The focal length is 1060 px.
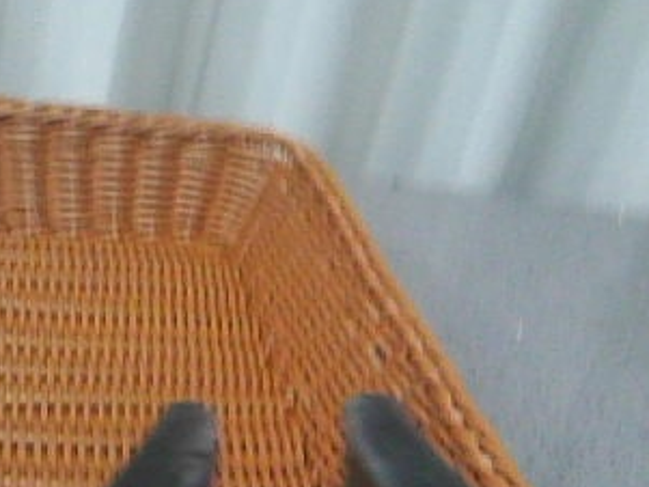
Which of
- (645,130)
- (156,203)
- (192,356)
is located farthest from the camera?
(645,130)

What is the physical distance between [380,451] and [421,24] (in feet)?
2.04

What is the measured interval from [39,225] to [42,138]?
0.04 meters

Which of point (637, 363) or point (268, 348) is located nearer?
point (268, 348)

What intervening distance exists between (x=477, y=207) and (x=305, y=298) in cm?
27.0

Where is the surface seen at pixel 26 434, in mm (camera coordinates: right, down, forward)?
(-106, 68, 378)

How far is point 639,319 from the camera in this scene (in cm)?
61.4

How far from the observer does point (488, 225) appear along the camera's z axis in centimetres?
68.1

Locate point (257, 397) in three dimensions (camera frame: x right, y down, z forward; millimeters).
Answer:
(-27, 62, 429)

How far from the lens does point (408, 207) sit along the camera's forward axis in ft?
2.21

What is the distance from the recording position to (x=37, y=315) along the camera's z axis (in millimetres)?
443

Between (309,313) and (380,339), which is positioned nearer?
(380,339)

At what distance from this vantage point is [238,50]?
27.23 inches

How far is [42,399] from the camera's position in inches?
15.60

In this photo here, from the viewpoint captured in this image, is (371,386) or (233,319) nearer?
(371,386)

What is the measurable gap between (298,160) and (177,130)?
2.44 inches

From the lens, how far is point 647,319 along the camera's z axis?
617 mm

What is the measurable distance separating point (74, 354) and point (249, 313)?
0.09 m

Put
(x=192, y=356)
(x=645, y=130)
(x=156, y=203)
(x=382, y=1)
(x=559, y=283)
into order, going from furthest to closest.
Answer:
(x=645, y=130) → (x=382, y=1) → (x=559, y=283) → (x=156, y=203) → (x=192, y=356)

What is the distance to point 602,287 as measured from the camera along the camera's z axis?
25.23 inches

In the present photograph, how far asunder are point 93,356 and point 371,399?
0.33 meters

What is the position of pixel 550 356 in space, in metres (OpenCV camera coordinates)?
(0.115, 0.057, 0.549)

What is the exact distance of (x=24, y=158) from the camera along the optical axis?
50.5cm
